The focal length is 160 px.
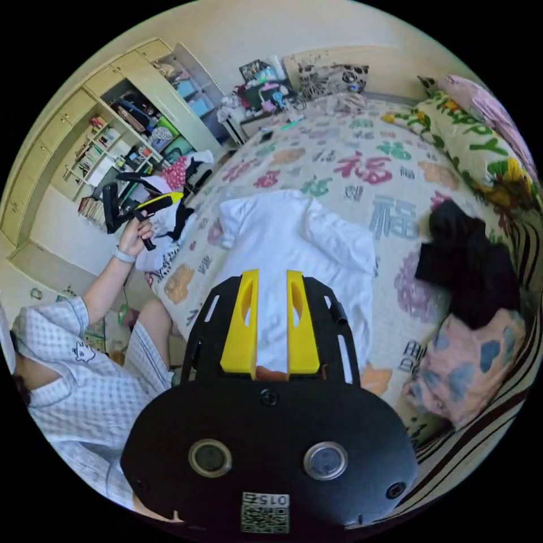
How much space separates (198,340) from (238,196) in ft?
2.25

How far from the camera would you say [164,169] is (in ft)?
3.92

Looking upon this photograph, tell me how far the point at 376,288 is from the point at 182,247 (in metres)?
0.77

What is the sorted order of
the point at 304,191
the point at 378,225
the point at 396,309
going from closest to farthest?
the point at 396,309
the point at 378,225
the point at 304,191

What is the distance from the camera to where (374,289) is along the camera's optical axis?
0.30m

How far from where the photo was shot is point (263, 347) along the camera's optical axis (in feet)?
1.15

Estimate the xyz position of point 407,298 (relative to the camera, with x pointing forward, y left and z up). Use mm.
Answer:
(257, -289, -49)

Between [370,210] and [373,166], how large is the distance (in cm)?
22.0

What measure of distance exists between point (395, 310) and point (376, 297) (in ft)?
0.16

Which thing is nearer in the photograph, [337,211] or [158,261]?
[337,211]

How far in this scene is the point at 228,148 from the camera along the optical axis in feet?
6.23

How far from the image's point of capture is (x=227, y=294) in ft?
0.31

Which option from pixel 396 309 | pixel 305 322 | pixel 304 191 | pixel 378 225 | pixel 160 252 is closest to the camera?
pixel 305 322

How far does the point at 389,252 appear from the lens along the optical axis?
30.5cm

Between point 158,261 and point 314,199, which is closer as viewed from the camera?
point 314,199

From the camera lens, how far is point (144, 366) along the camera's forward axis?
0.40 meters

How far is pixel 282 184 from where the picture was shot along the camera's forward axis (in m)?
0.55

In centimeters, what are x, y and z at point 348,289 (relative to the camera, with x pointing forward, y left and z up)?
(32.2, -17.1, -3.0)

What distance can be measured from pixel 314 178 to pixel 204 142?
2411mm

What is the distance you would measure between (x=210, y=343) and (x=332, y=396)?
0.185ft

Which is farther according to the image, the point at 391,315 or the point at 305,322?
the point at 391,315

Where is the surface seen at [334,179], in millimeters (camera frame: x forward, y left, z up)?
(449, -216, 320)

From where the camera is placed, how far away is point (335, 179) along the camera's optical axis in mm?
447
